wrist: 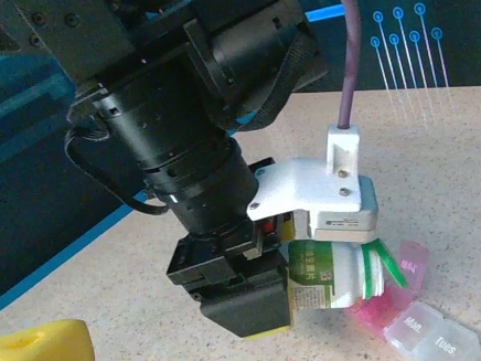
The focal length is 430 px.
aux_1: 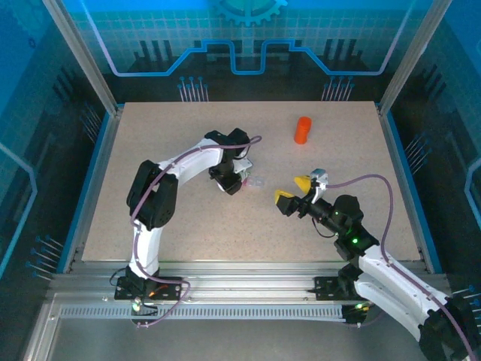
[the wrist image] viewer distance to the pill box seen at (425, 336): 28.9 centimetres
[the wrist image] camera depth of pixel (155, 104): 23.2 centimetres
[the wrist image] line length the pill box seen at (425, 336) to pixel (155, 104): 23.5 centimetres
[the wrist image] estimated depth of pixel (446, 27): 58.4 centimetres
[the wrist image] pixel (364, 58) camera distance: 72.2 centimetres
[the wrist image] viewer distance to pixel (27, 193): 73.4 centimetres
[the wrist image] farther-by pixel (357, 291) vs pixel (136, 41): 7.1 centimetres
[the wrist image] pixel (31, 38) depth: 21.6 centimetres
